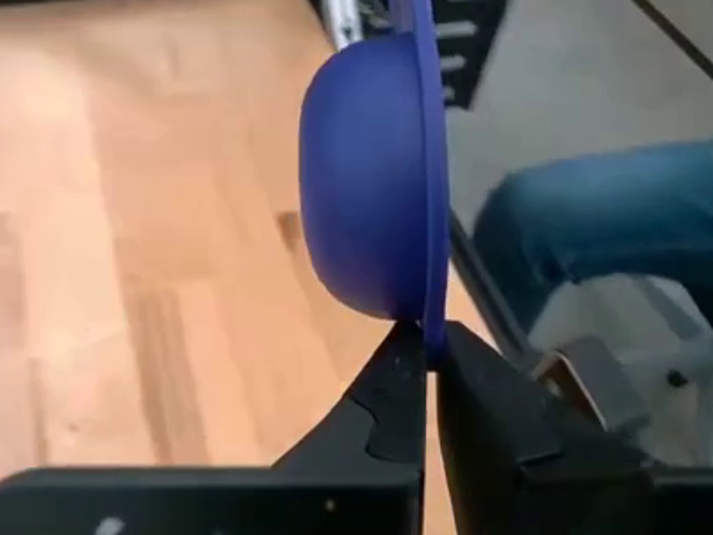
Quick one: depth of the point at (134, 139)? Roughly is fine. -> 37 centimetres.
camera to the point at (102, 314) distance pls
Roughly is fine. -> 30 centimetres.
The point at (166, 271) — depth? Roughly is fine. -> 32 centimetres.
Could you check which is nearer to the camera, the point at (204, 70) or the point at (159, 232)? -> The point at (159, 232).
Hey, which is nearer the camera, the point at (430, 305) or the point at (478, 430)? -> The point at (478, 430).
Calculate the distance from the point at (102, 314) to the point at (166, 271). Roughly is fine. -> 4 centimetres.
